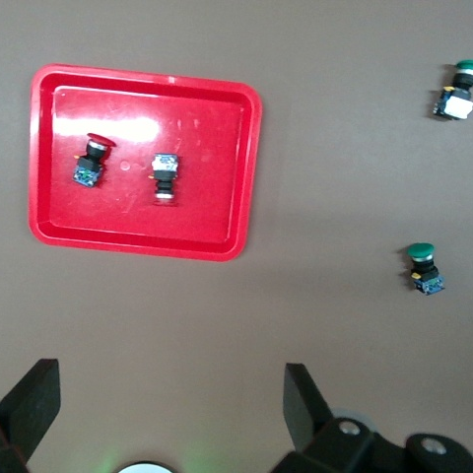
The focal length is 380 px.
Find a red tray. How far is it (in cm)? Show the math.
Pixel: (205, 120)
Endpoints: (31, 152), (253, 174)
Size in the image = √((253 - 31)² + (174 - 152)²) = 223 px
Real size ≈ 33.3 cm
Distance from the camera = focal length · real size / size in the image = 380 · 33.3 / 223 = 56.7 cm
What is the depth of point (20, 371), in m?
0.66
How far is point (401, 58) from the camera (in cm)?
56.6
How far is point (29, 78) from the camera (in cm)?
56.7
